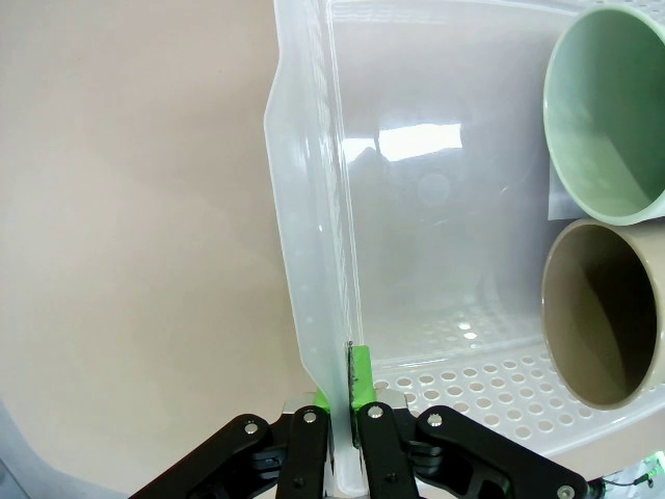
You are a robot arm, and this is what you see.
Find which of pixel (373, 321) and pixel (364, 73) lies farther from the camera.
Answer: pixel (373, 321)
Which is closer: pixel (564, 430), pixel (271, 330)?
Answer: pixel (564, 430)
Where in the image do you see a mint cup, and how far from the camera (in centimetres)? If it isn't there, say "n/a".
Answer: (608, 115), 14.4 cm
